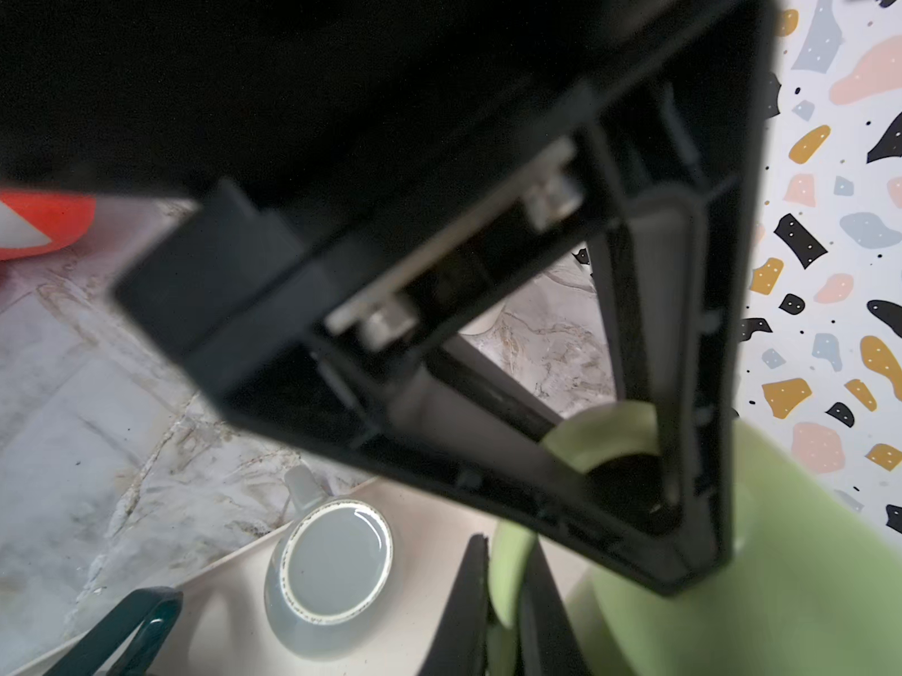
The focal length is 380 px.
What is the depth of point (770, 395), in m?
0.457
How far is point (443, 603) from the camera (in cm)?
28.1
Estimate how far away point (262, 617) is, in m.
0.245
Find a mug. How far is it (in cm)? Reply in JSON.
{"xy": [328, 569], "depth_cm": 18.9}
